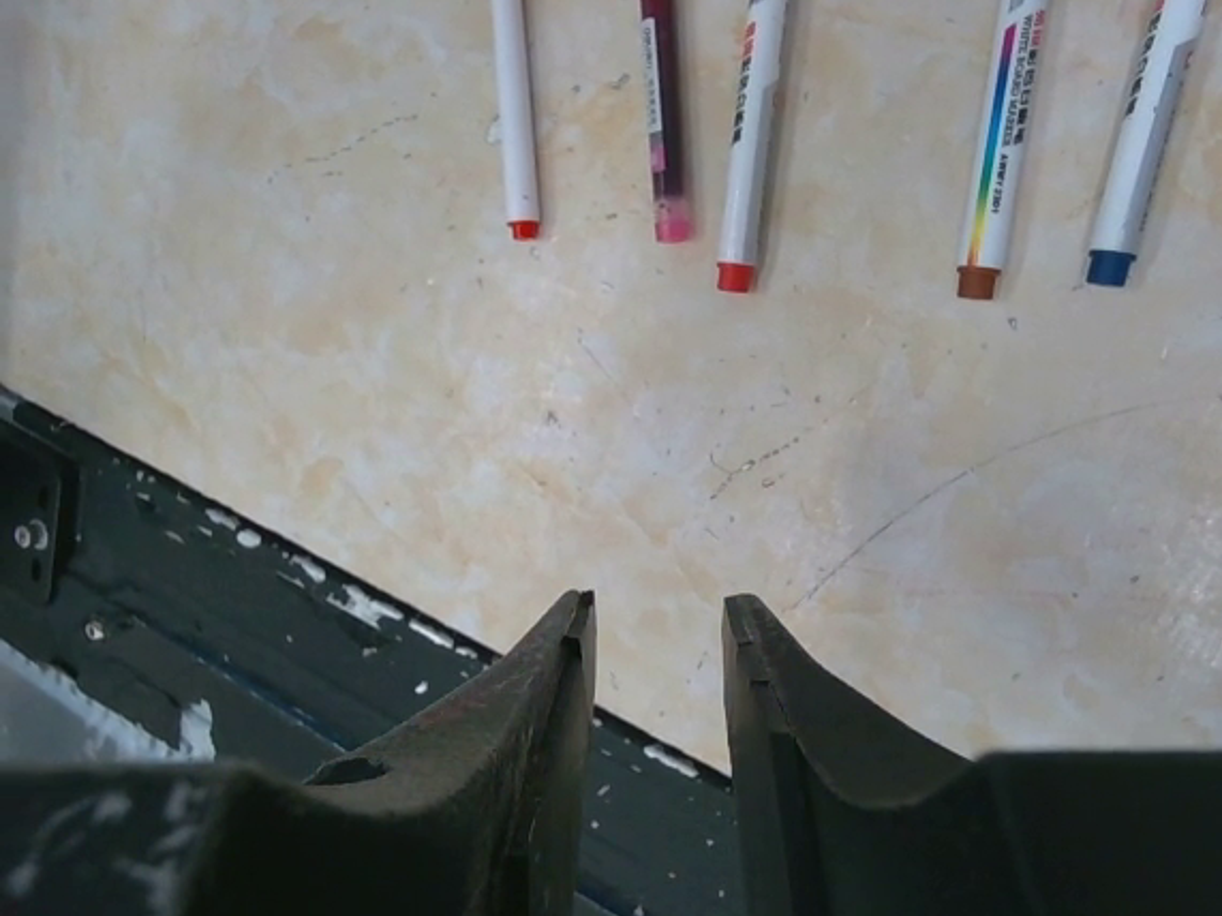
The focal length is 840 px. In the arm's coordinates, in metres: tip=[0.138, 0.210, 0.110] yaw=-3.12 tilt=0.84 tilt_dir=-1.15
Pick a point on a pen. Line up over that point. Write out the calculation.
Pen: at (1019, 31)
Going straight down, the gripper lands at: (806, 529)
Offset right in the picture ≈ 0.053 m
Offset up in the picture ≈ 0.123 m
Picture right, in the arm's axes = (cos(yaw), sin(yaw)) = (cos(-3.12), sin(-3.12)) = (-1.000, -0.022)
Picture up, in the arm's axes = (-sin(yaw), cos(yaw)) = (0.022, -1.000)
Move = offset right × picture right + offset up × picture up = 0.053 × (-1.000, -0.022) + 0.123 × (0.022, -1.000) = (-0.050, -0.124) m
Target = tip + move = (0.138, 0.210) + (-0.050, -0.124) = (0.088, 0.086) m
Length of the move = √((-0.050)² + (-0.124)²) = 0.134 m
Lined up before the move (within 0.02 m)? 0.134 ≥ 0.02, so no
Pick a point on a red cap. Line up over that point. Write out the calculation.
Red cap: at (735, 277)
Going straight down, the gripper lands at: (806, 529)
Offset right in the picture ≈ -0.018 m
Offset up in the picture ≈ 0.070 m
Picture right, in the arm's axes = (cos(yaw), sin(yaw)) = (cos(-3.12), sin(-3.12)) = (-1.000, -0.022)
Picture up, in the arm's axes = (-sin(yaw), cos(yaw)) = (0.022, -1.000)
Move = offset right × picture right + offset up × picture up = -0.018 × (-1.000, -0.022) + 0.070 × (0.022, -1.000) = (0.020, -0.070) m
Target = tip + move = (0.138, 0.210) + (0.020, -0.070) = (0.158, 0.140) m
Length of the move = √(0.020² + (-0.070)²) = 0.073 m
Lined up before the move (within 0.02 m)? 0.073 ≥ 0.02, so no
